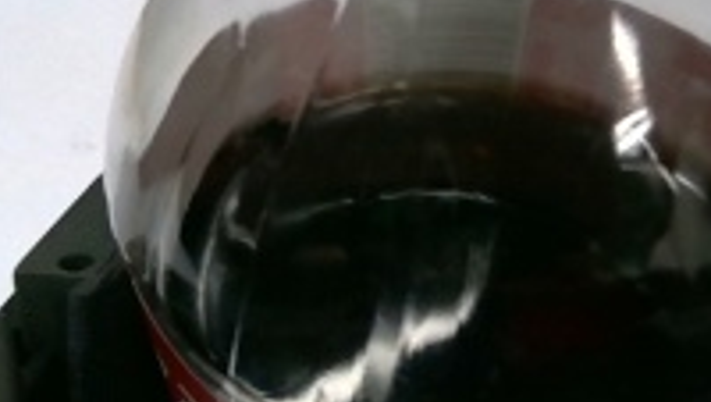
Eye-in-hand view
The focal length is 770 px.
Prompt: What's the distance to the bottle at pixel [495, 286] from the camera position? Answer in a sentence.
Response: That's 0.062 meters.

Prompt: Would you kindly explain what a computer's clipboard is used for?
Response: It temporarily stores copied or cut content so that it can be pasted elsewhere.

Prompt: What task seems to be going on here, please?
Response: The gripper seems to be handling or reaching for a bottle of dark liquid.

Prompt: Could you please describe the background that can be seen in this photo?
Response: The background is a plain, pale white surface with little detail.

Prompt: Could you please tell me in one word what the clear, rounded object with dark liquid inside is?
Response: Bottle

